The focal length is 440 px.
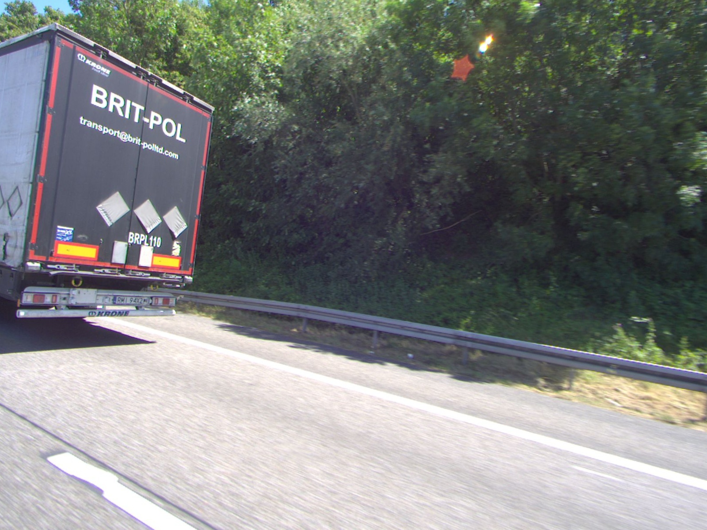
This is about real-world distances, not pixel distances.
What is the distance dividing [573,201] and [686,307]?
4.09 m

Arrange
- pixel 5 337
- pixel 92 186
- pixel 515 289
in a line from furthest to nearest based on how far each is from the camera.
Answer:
pixel 515 289 > pixel 5 337 > pixel 92 186

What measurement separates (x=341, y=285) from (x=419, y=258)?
10.4 ft

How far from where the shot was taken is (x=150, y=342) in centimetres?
738

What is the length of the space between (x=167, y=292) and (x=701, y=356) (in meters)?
10.5

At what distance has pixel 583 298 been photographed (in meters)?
11.8

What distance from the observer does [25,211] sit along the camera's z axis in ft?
16.8

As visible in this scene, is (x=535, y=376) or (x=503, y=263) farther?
(x=503, y=263)

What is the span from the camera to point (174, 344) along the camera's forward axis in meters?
7.43

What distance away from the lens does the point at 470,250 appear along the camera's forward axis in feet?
53.1

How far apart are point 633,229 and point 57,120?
11.7 meters

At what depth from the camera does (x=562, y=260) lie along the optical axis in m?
13.2

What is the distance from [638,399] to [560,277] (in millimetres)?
5377

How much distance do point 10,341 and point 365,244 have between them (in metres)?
10.2

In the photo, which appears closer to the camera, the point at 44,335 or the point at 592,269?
the point at 44,335

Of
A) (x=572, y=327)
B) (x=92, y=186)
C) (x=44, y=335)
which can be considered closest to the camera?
(x=92, y=186)

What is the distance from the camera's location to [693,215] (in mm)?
10679

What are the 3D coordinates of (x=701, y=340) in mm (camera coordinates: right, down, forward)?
(7511, 1577, 9708)

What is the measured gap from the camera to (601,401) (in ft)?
24.9

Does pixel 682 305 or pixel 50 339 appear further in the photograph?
pixel 682 305

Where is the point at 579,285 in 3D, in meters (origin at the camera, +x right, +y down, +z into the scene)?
(6.52, 0.59, 12.88)

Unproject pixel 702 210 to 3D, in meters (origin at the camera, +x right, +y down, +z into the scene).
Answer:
(8.39, -1.24, 10.90)

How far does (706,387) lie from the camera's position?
713 centimetres
